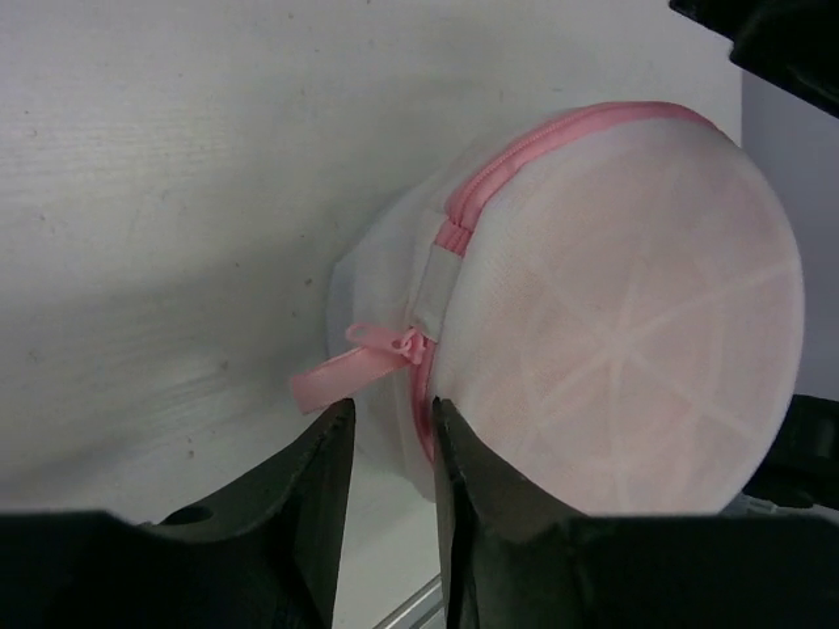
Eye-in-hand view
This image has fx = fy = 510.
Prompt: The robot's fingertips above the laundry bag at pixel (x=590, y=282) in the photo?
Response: no

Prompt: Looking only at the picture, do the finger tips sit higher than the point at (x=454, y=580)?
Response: yes

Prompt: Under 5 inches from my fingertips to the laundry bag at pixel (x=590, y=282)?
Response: yes

